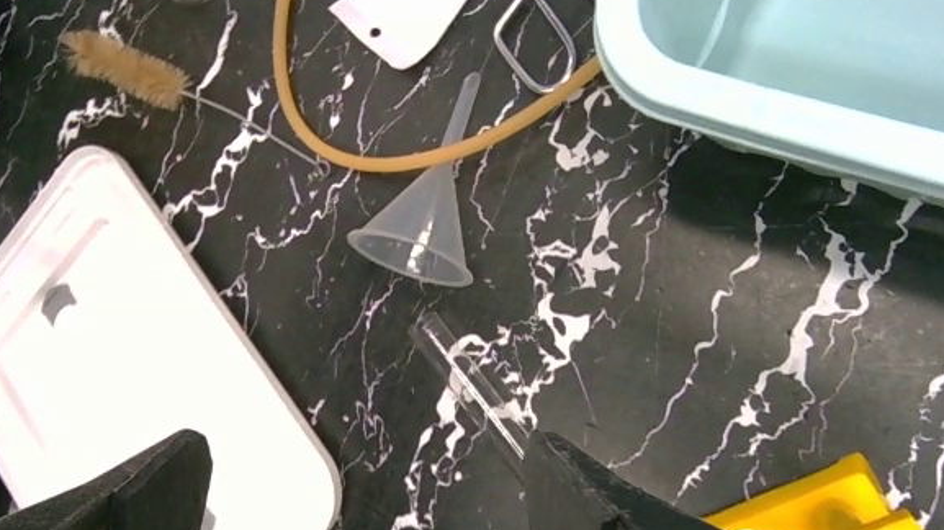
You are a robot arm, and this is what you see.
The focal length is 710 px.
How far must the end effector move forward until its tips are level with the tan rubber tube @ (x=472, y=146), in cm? 21.1 cm
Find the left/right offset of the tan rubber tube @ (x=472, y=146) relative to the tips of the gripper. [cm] right: 4.5 cm
